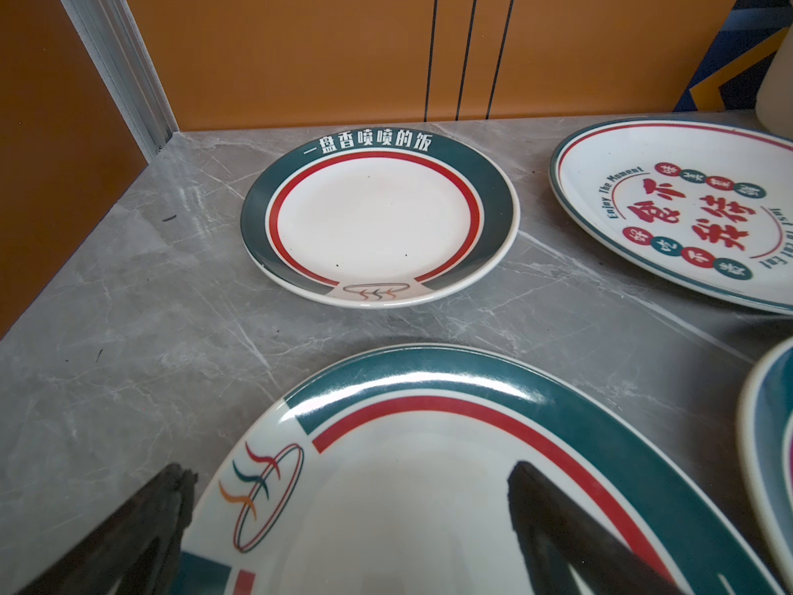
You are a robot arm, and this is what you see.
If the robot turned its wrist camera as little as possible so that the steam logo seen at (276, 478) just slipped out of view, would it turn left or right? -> right
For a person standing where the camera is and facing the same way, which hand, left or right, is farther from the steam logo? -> right
